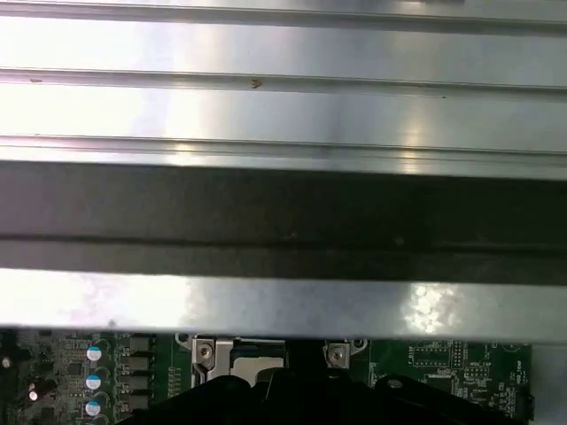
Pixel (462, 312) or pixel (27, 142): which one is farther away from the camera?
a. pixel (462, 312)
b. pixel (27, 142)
b

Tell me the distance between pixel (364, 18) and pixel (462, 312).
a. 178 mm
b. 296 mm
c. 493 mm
a

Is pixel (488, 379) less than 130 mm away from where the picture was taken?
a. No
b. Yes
a

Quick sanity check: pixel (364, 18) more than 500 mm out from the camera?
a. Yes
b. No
b

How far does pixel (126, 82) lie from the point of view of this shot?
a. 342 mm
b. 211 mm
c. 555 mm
b

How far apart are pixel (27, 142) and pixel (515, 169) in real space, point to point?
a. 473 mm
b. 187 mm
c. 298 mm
c

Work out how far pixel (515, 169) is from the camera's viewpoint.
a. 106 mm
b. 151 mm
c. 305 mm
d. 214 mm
d

